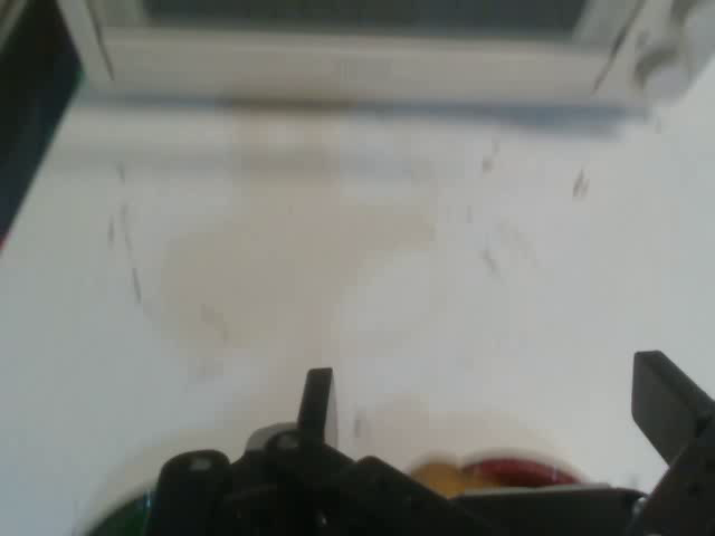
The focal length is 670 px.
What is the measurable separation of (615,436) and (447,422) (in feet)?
0.38

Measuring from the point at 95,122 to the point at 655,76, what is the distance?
442 millimetres

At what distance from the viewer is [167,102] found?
0.57 metres

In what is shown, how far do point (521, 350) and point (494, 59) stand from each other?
0.738ft

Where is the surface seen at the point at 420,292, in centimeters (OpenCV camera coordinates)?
(4.7, 1.9, 50.5)

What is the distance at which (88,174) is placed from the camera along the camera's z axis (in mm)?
527

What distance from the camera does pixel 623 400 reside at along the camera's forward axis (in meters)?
0.48

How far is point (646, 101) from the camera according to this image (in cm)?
55.7

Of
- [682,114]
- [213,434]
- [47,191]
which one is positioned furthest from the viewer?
[682,114]

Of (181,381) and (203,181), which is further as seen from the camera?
(203,181)

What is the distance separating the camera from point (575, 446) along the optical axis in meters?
0.46

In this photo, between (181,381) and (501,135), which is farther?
(501,135)

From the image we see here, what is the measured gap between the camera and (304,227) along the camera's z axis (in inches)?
20.52

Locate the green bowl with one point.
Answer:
(121, 520)

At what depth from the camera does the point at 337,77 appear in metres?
0.54

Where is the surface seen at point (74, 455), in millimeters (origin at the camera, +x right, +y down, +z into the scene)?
(-180, 120, 434)

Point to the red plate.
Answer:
[520,470]

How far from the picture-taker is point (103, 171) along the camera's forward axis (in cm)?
53.0

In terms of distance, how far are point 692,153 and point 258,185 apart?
37.1 cm
